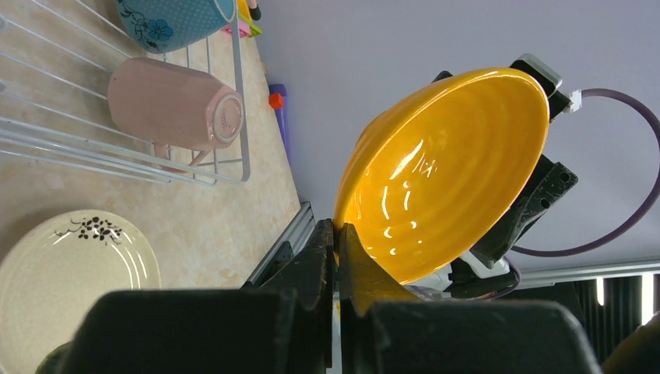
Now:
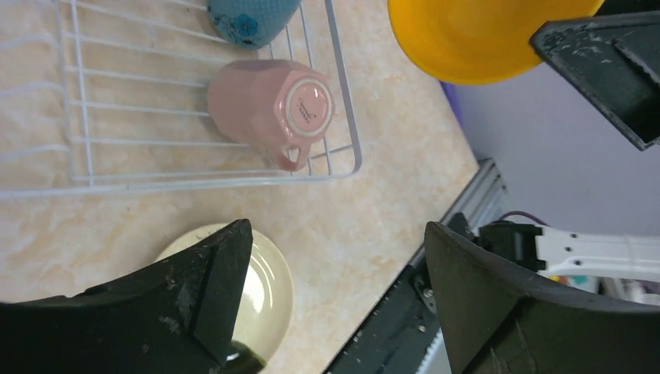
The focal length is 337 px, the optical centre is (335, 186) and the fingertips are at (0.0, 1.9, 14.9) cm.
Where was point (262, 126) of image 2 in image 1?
[184, 121]
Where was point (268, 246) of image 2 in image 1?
[142, 241]
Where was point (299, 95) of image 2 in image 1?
[224, 106]
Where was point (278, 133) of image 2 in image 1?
[200, 131]
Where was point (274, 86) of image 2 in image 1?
[207, 92]
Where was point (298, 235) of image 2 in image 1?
[163, 238]
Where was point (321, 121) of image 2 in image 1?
[232, 132]
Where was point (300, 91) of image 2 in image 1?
[227, 103]
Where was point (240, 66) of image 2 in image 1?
[159, 65]
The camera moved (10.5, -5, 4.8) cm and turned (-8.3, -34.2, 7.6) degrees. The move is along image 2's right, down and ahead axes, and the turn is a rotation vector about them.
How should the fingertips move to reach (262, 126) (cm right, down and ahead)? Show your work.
Same point in image 1: (184, 121)
Lens distortion: small
Corrected for the turn = (184, 121) rotated by (8.3, 34.2, -7.6) degrees = (383, 82)
Parallax in x = 383 − 262 = 121 px
Pixels from centre = 383 − 335 = 48 px
Depth = (focal length × move right − pixels from centre × move ahead) ÷ parallax = (337 × 10.5 − 48 × 4.8) ÷ 121 = (3538.5 − 230.4) ÷ 121 = 3308.1 ÷ 121 = 27.3 cm
Right of the camera = (x − centre x) × depth ÷ focal length = (262 − 335) × 27.3 ÷ 337 = -5.9 cm
Down from the camera = (y − centre y) × depth ÷ focal length = (126 − 186) × 27.3 ÷ 337 = -4.9 cm
Offset = (right, down, depth) − fingertips = (-5.9, -4.9, 27.3) − (0.0, 1.9, 14.9) = (-5.9, -6.8, 12.4) cm
Between the fingers? no
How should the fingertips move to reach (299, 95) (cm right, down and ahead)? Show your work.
Same point in image 1: (224, 106)
Lens distortion: small
Corrected for the turn = (224, 106) rotated by (8.3, 34.2, -7.6) degrees = (417, 56)
Parallax in x = 417 − 299 = 118 px
Pixels from centre = 417 − 335 = 82 px
Depth = (focal length × move right − pixels from centre × move ahead) ÷ parallax = (337 × 10.5 − 82 × 4.8) ÷ 118 = (3538.5 − 393.6) ÷ 118 = 3144.9 ÷ 118 = 26.7 cm
Right of the camera = (x − centre x) × depth ÷ focal length = (299 − 335) × 26.7 ÷ 337 = -2.9 cm
Down from the camera = (y − centre y) × depth ÷ focal length = (95 − 186) × 26.7 ÷ 337 = -7.2 cm
Offset = (right, down, depth) − fingertips = (-2.9, -7.2, 26.7) − (0.0, 1.9, 14.9) = (-2.9, -9.1, 11.8) cm
Between the fingers? no
